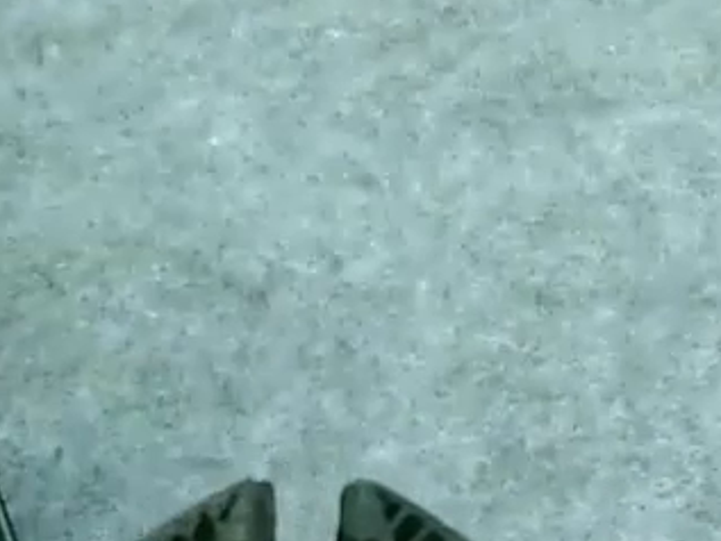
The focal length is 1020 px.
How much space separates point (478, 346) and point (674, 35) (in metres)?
0.080

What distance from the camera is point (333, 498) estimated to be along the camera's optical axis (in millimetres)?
160

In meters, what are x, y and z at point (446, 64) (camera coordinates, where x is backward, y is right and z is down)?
(-0.197, 0.016, -0.039)

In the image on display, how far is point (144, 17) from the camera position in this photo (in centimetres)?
19.5

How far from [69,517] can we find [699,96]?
13.7 cm

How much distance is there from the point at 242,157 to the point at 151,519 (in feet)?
0.214

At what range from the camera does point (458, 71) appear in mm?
196

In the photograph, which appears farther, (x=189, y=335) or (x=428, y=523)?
(x=189, y=335)

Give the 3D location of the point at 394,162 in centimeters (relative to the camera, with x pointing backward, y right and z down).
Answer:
(-18.5, 0.6, -1.9)

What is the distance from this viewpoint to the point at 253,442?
0.534 ft

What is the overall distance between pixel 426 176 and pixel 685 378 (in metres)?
0.057

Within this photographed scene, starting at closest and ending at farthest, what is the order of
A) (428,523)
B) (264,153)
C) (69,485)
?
(428,523), (69,485), (264,153)

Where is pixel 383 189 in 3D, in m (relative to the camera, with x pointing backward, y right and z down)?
(-0.182, 0.004, -0.014)

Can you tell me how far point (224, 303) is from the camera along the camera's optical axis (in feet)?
0.559

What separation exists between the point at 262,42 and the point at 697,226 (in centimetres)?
8.7

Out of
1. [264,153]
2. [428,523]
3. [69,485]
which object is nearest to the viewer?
[428,523]

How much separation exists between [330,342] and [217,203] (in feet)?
0.105

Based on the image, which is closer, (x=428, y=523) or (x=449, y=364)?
(x=428, y=523)

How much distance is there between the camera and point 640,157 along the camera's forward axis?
19.2cm

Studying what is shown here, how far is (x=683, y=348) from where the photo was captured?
17.5 cm

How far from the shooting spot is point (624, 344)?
0.174 meters

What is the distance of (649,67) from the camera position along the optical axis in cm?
20.1
